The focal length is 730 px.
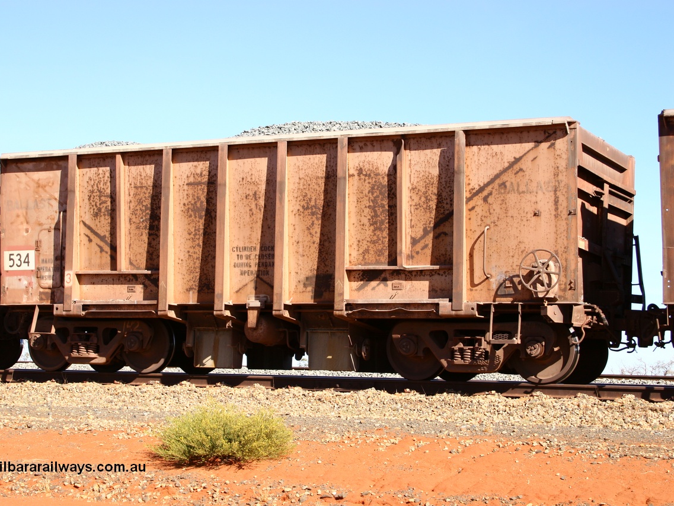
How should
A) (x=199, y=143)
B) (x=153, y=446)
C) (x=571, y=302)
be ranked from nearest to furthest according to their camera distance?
(x=153, y=446), (x=571, y=302), (x=199, y=143)

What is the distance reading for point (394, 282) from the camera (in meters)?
10.1

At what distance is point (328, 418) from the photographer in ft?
27.0

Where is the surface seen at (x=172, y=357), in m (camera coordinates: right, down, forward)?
(-2.70, 1.71, 11.97)

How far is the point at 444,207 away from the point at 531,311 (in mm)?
1795

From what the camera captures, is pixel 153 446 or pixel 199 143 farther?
pixel 199 143

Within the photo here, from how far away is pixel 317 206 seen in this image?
34.7ft

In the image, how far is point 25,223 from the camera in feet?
39.3

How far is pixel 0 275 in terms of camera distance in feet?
40.1

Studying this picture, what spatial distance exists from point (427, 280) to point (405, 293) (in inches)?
13.2

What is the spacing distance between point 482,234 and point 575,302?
147cm

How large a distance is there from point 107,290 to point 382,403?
4848 millimetres

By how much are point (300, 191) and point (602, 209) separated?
4351 millimetres

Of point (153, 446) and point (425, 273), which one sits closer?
point (153, 446)

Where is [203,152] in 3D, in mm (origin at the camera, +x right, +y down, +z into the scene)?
(-2041, -1535, 11135)

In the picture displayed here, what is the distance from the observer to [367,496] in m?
5.33

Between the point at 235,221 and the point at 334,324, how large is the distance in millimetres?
2128

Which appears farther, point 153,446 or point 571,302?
point 571,302

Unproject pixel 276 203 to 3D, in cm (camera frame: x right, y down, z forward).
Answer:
(-87, -72, 1052)

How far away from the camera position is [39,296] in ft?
38.5

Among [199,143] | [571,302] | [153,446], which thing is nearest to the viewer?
[153,446]

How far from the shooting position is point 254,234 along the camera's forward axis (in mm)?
10854

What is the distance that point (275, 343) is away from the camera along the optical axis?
1122 cm
